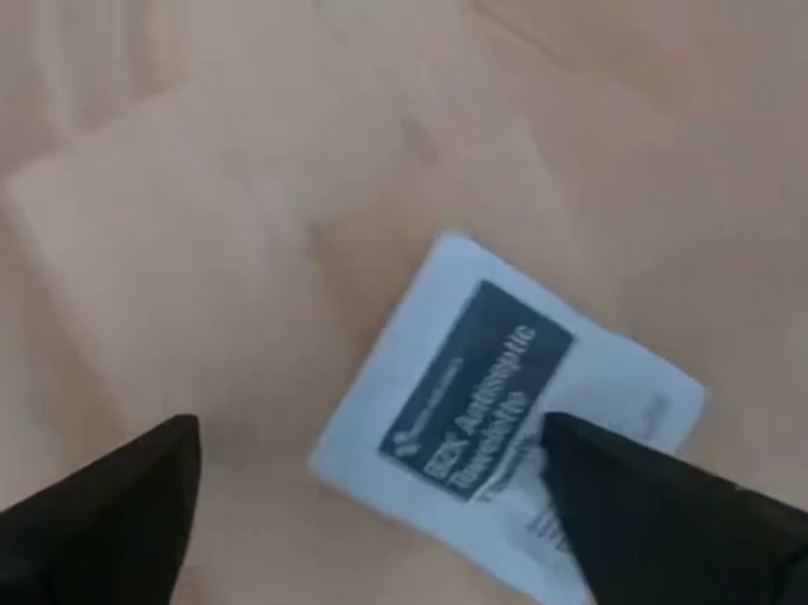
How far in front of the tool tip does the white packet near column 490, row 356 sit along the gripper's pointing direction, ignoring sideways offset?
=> 0.007 m
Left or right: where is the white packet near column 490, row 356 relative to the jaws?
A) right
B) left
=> A)
